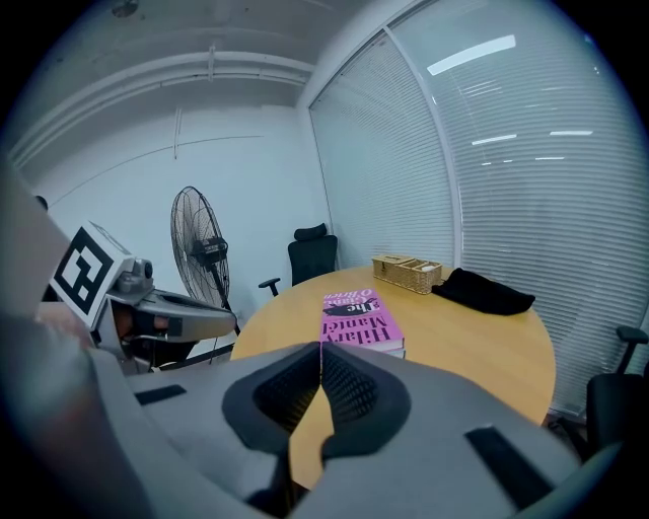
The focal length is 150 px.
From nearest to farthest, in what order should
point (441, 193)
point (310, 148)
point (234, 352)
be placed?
point (234, 352), point (441, 193), point (310, 148)

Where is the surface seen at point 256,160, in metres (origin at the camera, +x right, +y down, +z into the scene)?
(-0.651, -0.962, 1.211)

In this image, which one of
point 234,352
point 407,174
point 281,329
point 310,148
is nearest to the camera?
point 234,352

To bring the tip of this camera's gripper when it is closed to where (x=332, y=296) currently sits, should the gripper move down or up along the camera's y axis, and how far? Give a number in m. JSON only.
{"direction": "down", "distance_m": 0.049}

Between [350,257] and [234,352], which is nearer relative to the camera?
[234,352]

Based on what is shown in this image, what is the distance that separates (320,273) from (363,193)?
76.2 cm

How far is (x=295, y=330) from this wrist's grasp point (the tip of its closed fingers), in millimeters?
347

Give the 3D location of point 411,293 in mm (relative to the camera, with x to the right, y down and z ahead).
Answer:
(308, 109, 507)

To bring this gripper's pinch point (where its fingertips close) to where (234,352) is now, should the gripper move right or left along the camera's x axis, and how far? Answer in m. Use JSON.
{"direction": "left", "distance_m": 0.235}

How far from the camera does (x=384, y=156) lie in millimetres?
781

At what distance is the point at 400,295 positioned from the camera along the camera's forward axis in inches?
20.03

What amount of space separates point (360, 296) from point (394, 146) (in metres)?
0.860

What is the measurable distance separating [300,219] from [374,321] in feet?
4.429

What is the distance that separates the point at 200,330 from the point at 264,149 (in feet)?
5.493

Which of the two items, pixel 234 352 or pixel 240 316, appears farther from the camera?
pixel 240 316

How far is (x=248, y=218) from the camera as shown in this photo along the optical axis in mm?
1279

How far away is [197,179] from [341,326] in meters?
1.579

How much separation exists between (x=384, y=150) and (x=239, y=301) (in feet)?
5.440

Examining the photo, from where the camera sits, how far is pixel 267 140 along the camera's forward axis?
1.218 m

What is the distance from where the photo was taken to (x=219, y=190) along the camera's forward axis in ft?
3.650

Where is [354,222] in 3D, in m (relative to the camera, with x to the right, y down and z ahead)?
(0.226, -0.319, 1.171)

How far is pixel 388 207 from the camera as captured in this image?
0.880m

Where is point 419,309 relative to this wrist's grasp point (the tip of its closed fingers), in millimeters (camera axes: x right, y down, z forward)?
(285, 85, 298)

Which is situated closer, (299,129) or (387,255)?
(387,255)

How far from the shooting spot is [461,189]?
52.2 cm

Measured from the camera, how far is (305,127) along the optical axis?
125.5 cm

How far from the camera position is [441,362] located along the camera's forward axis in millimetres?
223
